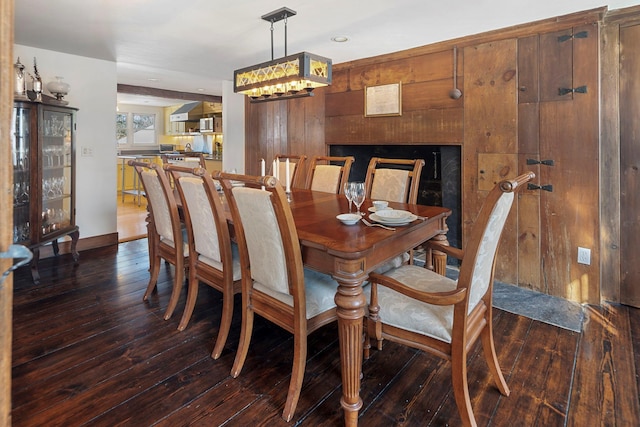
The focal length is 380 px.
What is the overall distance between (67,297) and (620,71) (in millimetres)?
4307

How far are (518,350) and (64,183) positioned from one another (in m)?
4.18

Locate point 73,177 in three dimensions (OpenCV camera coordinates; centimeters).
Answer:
(-247, -36, 377)

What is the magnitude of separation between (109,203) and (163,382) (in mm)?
3165

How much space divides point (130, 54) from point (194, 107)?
17.9ft

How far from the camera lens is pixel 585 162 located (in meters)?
2.70

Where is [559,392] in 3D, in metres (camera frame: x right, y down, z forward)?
(1.12, 0.84, 1.77)

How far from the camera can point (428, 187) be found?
3.93 meters

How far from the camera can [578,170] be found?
2.73 meters

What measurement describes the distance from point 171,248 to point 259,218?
1.27 m

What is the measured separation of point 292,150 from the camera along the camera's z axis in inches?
188

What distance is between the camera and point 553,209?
9.43 ft

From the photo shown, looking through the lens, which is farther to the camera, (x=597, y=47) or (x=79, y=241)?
(x=79, y=241)

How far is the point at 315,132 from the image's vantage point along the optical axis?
450cm

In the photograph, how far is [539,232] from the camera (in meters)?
2.96

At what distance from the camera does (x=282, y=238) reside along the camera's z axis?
1.55 meters

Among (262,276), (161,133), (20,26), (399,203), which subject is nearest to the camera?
(262,276)

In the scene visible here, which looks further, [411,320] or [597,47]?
[597,47]

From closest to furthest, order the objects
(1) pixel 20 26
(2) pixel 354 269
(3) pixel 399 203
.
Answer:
(2) pixel 354 269, (3) pixel 399 203, (1) pixel 20 26

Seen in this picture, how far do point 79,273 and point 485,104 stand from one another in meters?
3.83

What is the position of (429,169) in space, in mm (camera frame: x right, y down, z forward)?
(1133, -455, 3896)

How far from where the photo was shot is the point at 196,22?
9.49 feet

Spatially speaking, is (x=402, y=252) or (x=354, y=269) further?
(x=402, y=252)
